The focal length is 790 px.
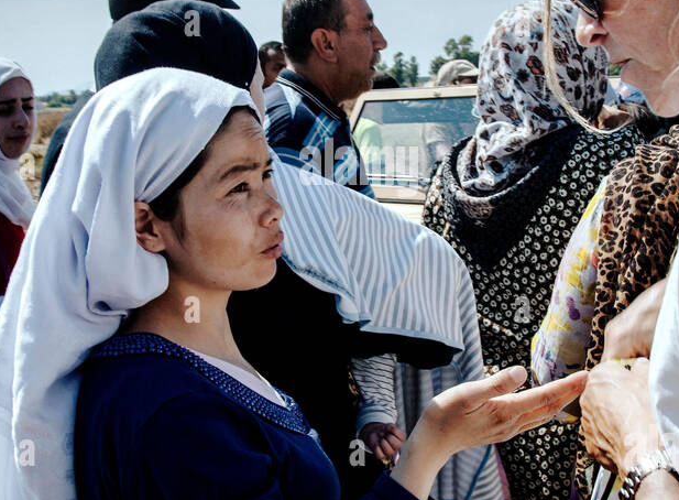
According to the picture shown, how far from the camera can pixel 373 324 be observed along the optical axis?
78.0 inches

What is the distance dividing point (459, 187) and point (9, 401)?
5.31ft

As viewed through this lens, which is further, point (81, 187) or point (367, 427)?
point (367, 427)

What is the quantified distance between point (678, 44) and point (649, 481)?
26.7 inches

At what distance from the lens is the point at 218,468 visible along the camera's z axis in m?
1.18

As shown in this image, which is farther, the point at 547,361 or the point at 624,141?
the point at 624,141

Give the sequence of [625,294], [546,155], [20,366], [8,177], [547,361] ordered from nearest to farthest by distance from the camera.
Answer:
[20,366] < [625,294] < [547,361] < [546,155] < [8,177]

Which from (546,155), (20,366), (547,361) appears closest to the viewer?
(20,366)

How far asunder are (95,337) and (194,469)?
0.32 metres

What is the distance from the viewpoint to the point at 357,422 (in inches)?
84.9

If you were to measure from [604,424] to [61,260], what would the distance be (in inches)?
37.9

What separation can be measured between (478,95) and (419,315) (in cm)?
87

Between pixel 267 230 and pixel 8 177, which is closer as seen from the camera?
pixel 267 230

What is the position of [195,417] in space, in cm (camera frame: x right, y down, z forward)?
(-22, 25, 122)

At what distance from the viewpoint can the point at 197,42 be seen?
181 centimetres

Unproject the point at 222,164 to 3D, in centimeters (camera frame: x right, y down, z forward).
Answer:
(-21, -16, 145)

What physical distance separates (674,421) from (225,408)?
2.21 ft

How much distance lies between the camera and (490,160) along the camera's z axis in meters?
2.50

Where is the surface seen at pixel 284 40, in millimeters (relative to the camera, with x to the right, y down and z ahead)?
(-272, -1040, 3872)

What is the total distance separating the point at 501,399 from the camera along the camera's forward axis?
1.45 meters

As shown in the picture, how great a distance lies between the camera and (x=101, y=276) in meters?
1.32

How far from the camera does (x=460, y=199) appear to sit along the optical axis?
8.33ft

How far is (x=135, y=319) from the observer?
4.87 feet
